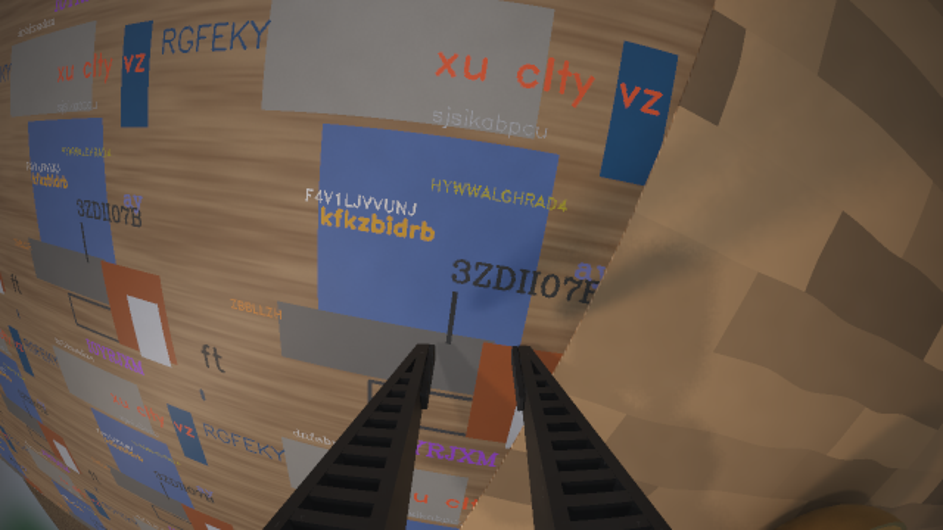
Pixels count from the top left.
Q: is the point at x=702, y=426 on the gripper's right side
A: yes
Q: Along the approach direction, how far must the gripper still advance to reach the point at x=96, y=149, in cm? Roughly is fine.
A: 2
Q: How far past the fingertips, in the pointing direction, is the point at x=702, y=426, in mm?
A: 5
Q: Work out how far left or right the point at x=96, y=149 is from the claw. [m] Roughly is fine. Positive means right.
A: -0.15
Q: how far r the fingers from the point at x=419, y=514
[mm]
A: 104
